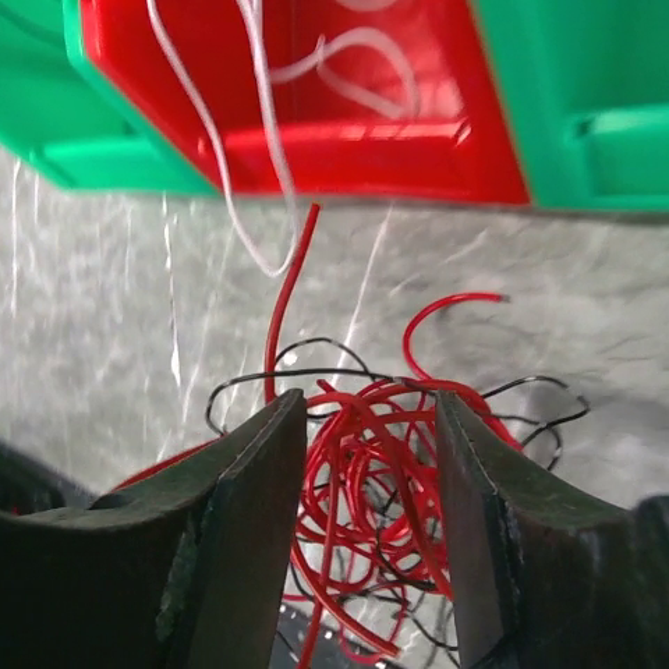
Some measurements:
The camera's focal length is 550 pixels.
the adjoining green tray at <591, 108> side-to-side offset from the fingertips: 51 mm right
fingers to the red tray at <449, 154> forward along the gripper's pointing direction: 42 mm
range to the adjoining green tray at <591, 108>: 123 mm
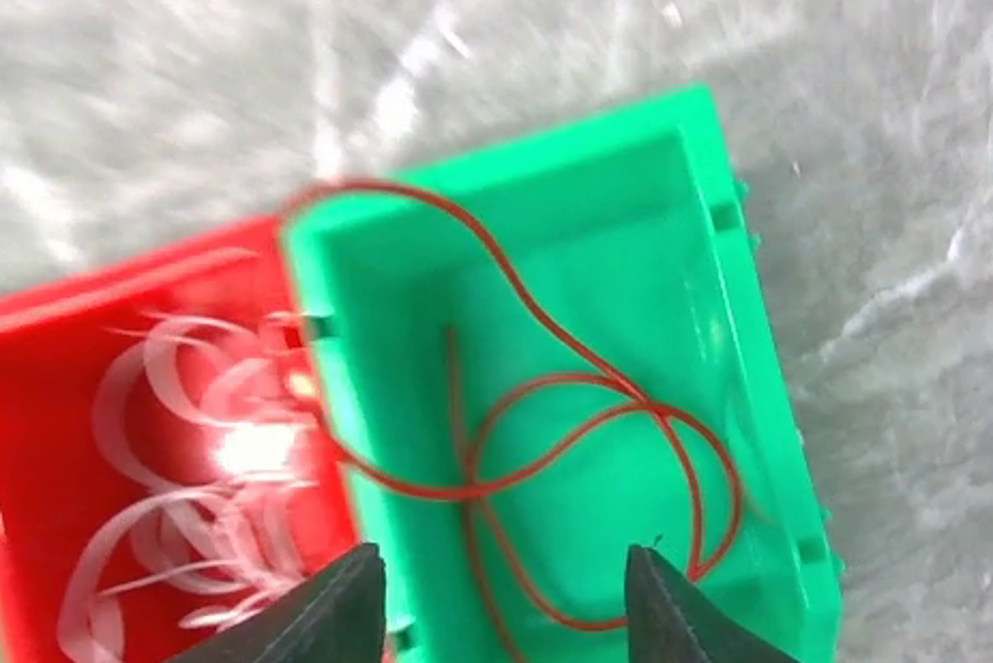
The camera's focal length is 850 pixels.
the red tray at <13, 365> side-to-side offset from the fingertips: 159 mm left
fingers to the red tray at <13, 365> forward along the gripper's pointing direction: 108 mm
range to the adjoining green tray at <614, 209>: 274 mm
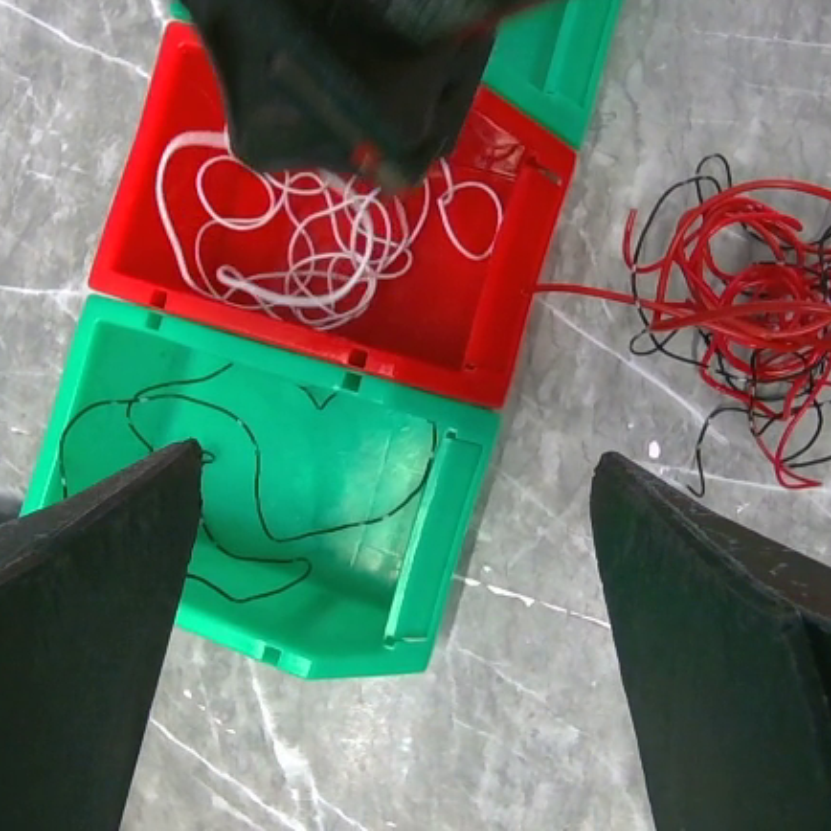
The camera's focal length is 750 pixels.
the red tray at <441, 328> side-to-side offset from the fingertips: 12 mm right
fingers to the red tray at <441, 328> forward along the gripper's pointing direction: 167 mm
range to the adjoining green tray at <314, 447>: 373 mm
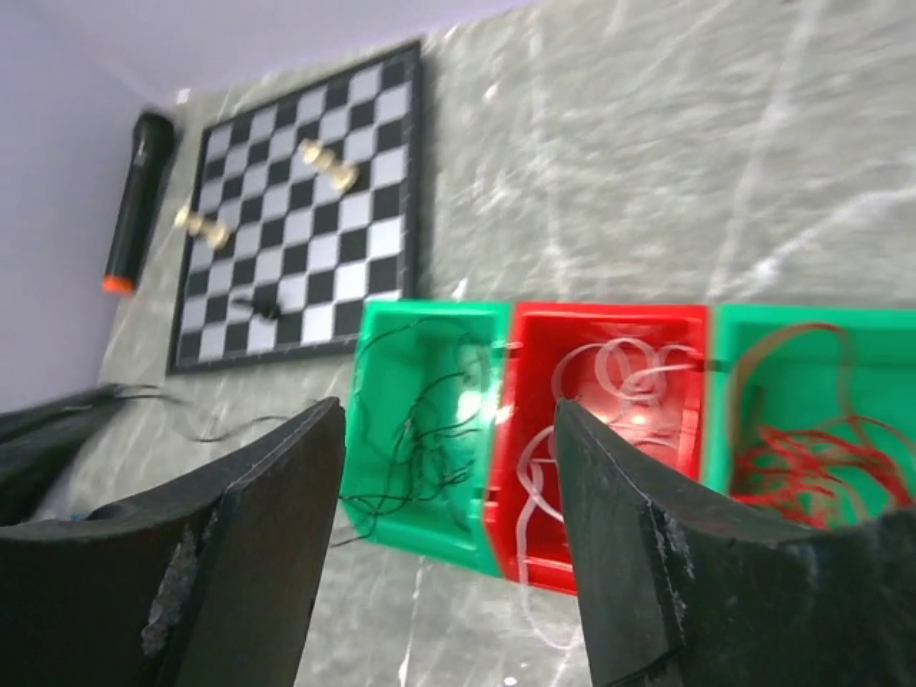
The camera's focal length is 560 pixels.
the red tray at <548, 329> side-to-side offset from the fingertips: 57 mm right
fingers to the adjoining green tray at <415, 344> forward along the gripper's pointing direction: 212 mm
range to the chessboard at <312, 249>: 546 mm
